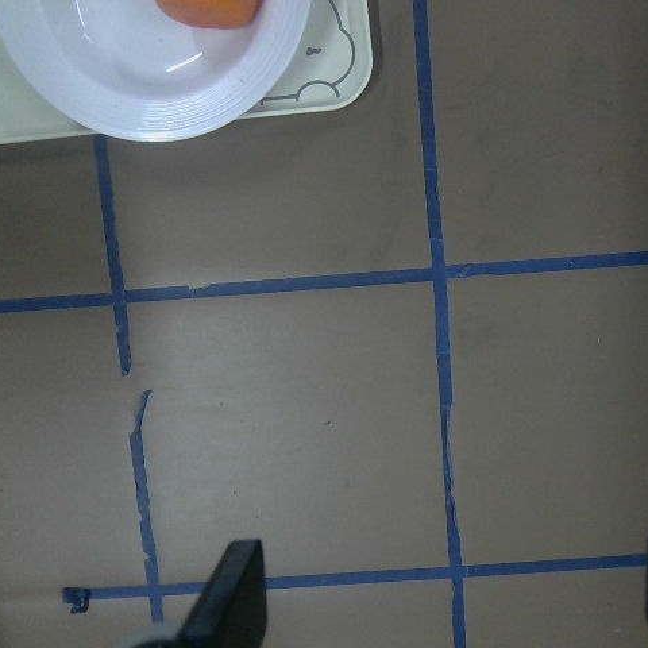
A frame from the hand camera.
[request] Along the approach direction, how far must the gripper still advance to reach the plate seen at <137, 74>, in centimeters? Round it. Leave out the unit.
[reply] 32
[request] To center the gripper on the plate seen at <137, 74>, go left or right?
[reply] left
